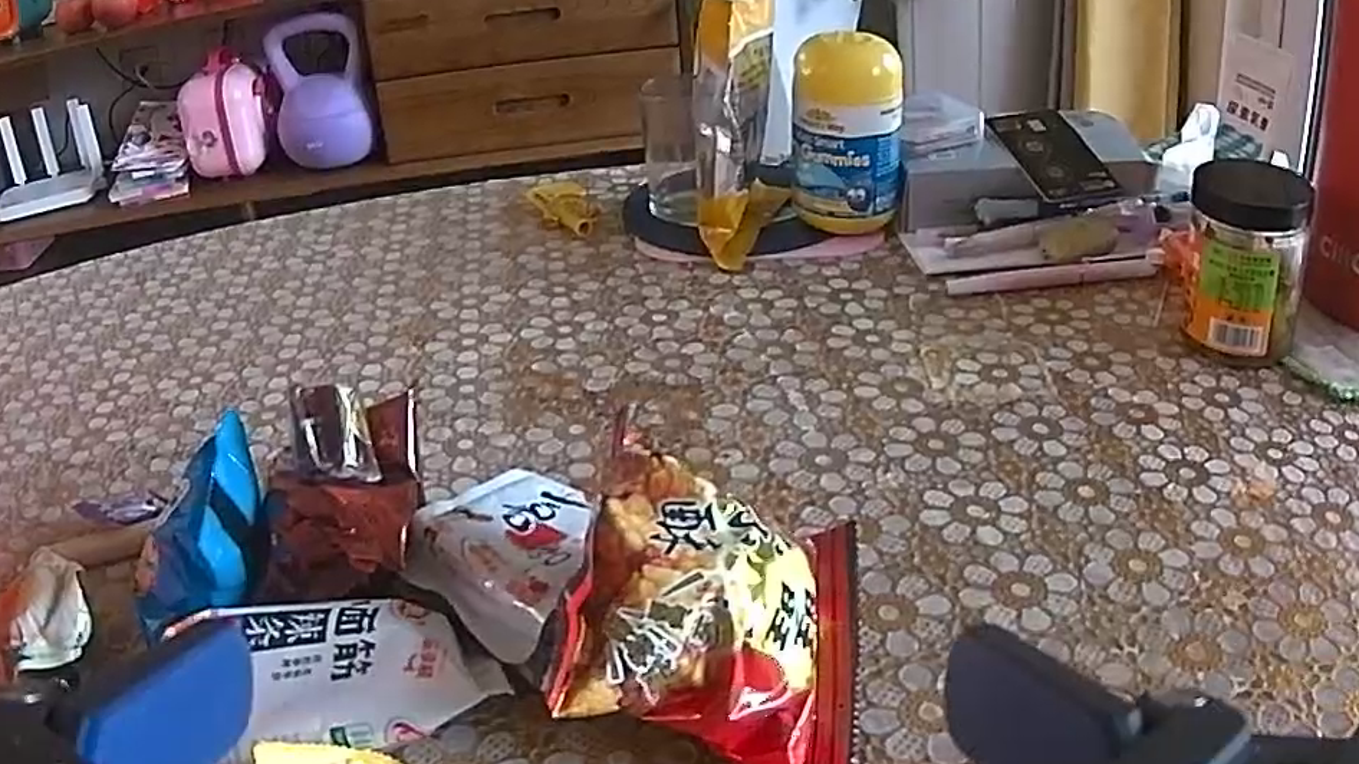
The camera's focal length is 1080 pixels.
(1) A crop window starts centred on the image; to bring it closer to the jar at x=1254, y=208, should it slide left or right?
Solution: right
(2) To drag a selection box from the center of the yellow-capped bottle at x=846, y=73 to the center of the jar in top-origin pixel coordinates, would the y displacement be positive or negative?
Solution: positive
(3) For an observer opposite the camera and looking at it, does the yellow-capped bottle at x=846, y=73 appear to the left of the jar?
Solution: no
